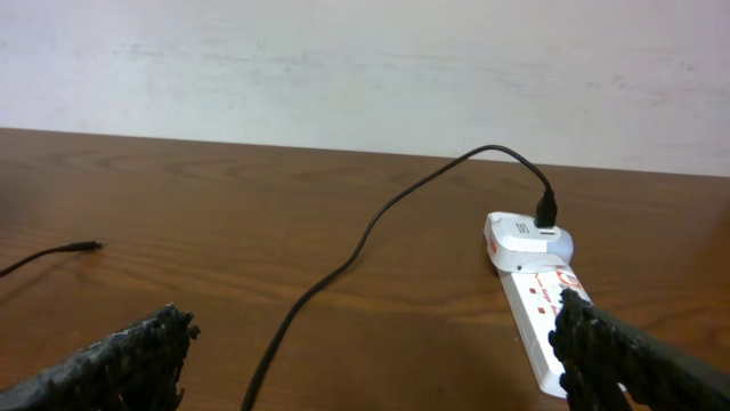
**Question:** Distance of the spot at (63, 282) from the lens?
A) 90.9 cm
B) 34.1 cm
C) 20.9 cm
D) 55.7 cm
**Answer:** B)

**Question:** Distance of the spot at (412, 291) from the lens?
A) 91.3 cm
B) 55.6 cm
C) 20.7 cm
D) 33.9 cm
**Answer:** D)

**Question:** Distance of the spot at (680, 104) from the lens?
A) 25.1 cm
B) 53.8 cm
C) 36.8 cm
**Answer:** B)

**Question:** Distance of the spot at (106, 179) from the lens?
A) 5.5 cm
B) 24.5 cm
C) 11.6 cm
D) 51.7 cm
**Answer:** D)

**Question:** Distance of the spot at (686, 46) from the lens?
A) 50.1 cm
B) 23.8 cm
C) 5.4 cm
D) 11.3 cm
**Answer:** A)

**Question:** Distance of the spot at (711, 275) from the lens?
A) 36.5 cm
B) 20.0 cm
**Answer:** A)

